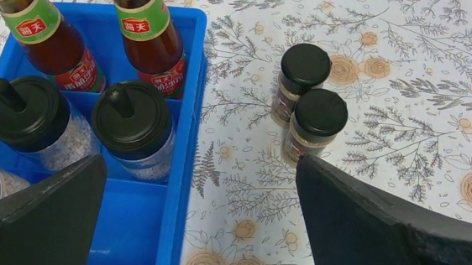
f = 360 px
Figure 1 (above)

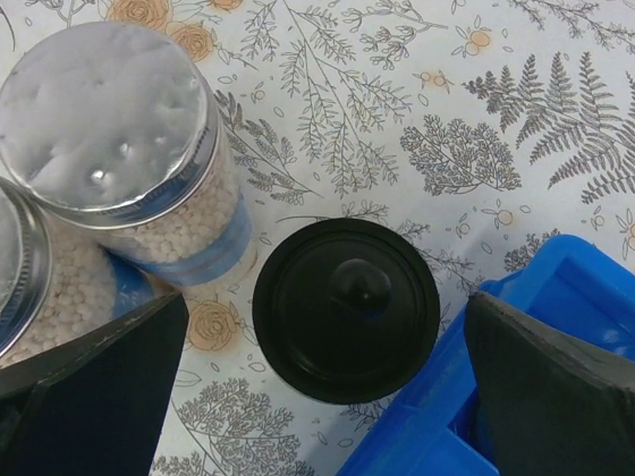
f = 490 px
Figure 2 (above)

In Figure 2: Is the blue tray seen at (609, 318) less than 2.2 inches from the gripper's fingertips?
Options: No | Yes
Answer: No
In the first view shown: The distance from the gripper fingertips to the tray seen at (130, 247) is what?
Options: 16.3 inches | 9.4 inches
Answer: 9.4 inches
